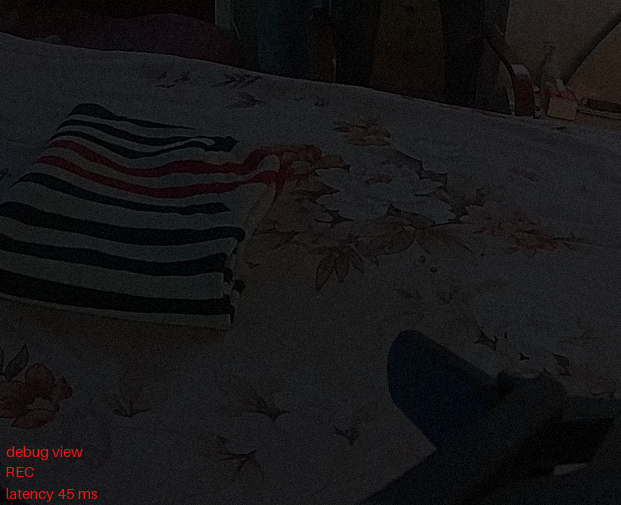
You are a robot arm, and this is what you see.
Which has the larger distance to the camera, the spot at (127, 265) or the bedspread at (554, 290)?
the bedspread at (554, 290)
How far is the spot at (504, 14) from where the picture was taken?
173.7 cm
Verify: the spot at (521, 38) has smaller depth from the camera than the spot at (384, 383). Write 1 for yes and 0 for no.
0
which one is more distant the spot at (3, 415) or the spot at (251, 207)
the spot at (251, 207)
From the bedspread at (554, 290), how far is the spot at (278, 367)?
26.4 cm
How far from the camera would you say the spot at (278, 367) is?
45.1 cm
